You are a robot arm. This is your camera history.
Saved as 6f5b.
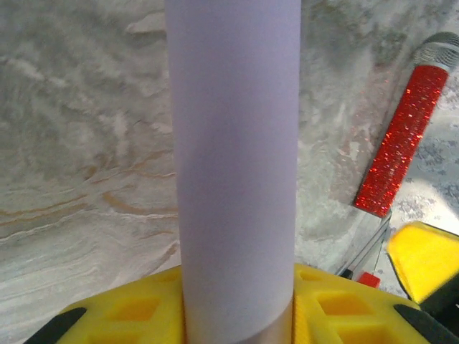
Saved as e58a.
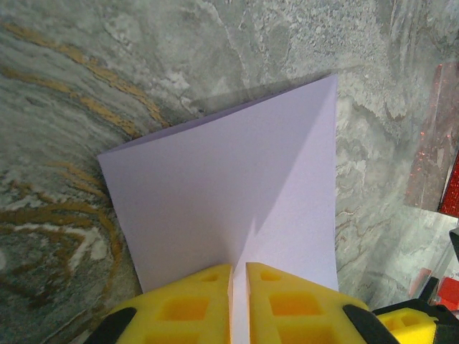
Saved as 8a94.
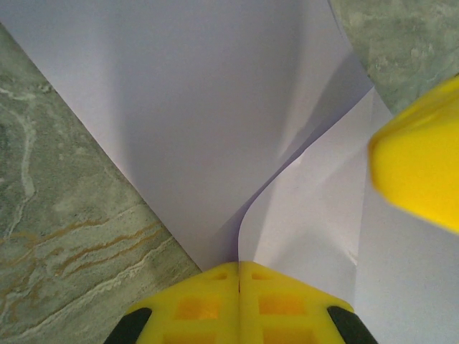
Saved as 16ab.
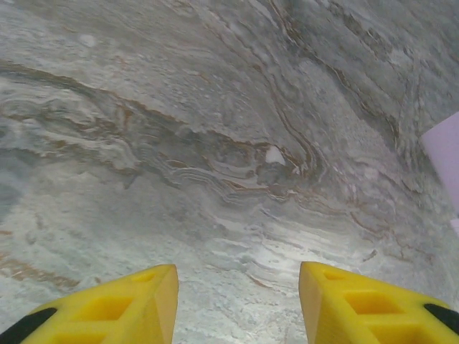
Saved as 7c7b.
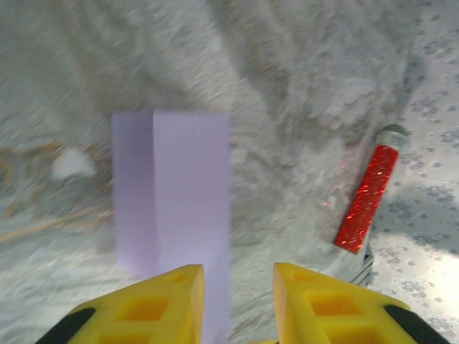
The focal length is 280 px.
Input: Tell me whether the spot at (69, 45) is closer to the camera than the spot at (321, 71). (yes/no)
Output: yes
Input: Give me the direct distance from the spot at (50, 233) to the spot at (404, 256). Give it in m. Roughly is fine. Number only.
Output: 0.71
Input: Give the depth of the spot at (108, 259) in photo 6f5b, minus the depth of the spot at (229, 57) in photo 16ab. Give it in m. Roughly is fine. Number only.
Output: -0.15
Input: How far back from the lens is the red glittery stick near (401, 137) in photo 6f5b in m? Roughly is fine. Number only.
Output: 0.33
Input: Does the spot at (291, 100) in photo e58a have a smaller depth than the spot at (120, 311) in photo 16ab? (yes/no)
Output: no
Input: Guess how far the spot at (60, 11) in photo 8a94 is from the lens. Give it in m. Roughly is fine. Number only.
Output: 0.07
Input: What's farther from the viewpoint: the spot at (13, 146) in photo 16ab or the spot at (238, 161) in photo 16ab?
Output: spot at (238, 161) in photo 16ab
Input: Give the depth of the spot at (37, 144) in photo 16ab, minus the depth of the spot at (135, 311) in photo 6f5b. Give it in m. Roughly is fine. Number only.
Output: 0.11
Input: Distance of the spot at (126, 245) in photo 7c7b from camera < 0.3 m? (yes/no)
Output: yes
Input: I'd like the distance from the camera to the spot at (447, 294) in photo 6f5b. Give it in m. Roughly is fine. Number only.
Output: 0.20
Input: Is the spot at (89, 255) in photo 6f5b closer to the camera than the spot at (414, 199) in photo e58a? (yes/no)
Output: yes
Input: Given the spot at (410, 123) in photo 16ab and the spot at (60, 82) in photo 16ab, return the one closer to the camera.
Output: spot at (60, 82) in photo 16ab
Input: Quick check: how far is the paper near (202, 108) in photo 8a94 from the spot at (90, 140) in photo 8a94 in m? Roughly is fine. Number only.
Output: 0.03
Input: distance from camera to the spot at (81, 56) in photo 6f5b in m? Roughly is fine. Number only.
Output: 0.09
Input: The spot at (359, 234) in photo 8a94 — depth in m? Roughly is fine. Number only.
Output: 0.11
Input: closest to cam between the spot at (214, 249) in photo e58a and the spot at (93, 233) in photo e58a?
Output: spot at (93, 233) in photo e58a
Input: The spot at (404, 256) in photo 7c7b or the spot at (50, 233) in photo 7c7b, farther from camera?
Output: spot at (404, 256) in photo 7c7b
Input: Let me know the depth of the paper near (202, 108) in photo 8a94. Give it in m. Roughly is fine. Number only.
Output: 0.09
